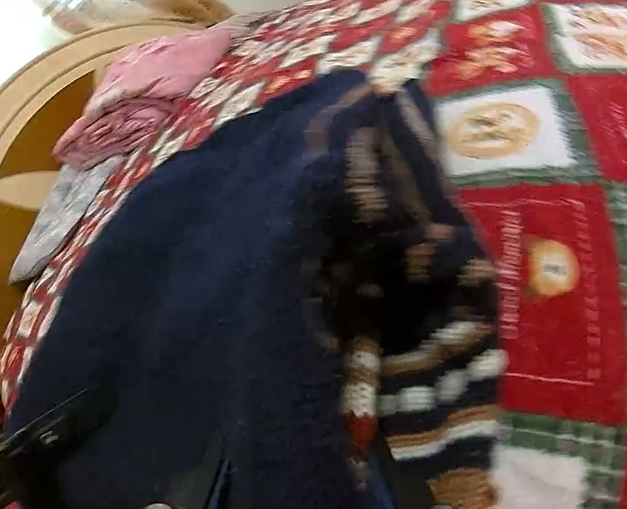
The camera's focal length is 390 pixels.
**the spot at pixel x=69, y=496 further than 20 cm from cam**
No.

